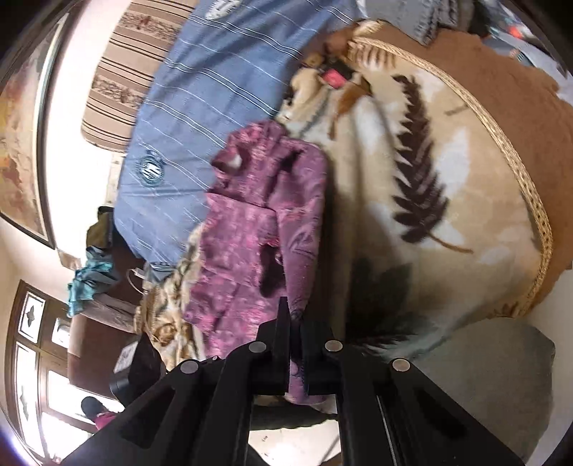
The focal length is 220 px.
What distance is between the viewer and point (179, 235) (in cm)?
76.7

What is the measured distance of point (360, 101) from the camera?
21.0 centimetres

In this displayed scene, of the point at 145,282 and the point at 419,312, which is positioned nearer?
the point at 419,312

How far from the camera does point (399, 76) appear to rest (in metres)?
0.205

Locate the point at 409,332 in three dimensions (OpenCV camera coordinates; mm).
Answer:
(93, 68, 145)

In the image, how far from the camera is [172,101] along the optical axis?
0.459m

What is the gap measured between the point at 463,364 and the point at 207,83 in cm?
68.5

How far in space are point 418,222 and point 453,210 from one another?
0.035m

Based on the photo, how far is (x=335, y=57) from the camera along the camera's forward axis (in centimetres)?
29.2

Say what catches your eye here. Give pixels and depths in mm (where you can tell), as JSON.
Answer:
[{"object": "purple garment", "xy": [261, 222]}, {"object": "grey cushion", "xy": [491, 376]}, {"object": "blue striped sheet", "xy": [201, 90], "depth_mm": 440}]

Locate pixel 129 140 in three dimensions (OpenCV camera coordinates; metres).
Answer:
(-0.620, -0.402, 0.607)

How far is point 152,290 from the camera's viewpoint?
796 mm

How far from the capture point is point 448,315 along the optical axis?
0.125 metres

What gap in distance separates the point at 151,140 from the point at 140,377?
0.682m

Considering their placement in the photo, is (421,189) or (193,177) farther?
(193,177)

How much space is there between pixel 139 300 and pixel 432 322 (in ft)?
3.832

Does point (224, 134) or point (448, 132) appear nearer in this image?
point (448, 132)

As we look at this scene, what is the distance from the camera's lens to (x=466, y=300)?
117 mm
